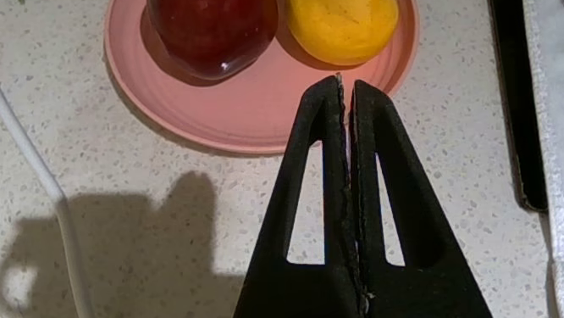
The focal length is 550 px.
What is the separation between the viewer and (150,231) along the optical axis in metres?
0.32

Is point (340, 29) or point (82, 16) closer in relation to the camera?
point (340, 29)

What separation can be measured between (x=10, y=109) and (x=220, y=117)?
0.445 ft

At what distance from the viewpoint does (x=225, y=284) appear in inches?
11.87

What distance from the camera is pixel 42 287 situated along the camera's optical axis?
0.30 meters

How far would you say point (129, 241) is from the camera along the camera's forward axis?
312 mm

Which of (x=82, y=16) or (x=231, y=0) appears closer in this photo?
(x=231, y=0)

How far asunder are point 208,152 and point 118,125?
6.1 centimetres

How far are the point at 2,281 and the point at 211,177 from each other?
0.12 m

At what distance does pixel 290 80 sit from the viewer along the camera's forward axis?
0.35 metres

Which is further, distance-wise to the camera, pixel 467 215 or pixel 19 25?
pixel 19 25

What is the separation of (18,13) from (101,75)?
0.08 metres

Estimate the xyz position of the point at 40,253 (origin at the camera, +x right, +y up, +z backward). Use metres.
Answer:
(-0.133, -0.052, -0.309)

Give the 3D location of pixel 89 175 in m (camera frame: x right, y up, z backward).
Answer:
(-0.114, -0.010, -0.330)

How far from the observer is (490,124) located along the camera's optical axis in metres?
0.34

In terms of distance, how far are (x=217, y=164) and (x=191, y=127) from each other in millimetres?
27

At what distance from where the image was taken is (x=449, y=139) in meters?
0.34

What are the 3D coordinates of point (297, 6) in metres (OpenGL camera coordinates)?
(0.009, 0.090, -0.320)

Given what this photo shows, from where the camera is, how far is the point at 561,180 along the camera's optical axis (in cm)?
31.7

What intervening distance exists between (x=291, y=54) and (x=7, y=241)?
20.1 centimetres

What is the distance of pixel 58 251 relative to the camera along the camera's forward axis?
0.31 m
